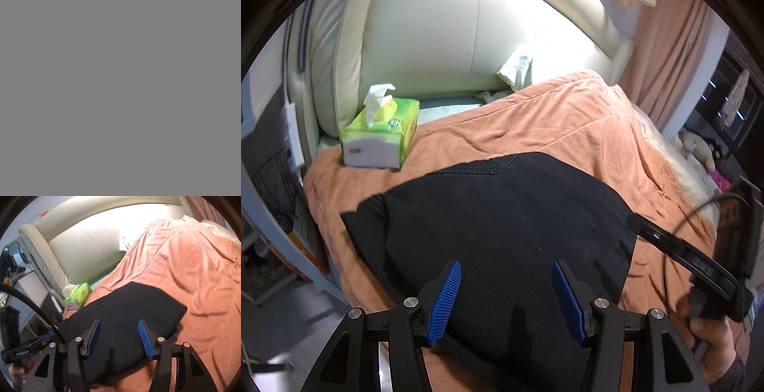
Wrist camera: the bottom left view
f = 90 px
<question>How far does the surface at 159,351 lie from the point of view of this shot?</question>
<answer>0.066 m.</answer>
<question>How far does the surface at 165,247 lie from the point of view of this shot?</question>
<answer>0.266 m.</answer>
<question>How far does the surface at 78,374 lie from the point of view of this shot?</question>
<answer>0.040 m.</answer>
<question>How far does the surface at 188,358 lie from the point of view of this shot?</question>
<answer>0.050 m.</answer>
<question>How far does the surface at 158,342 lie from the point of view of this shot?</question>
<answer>0.073 m.</answer>
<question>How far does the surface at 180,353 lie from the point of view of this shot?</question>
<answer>0.061 m.</answer>
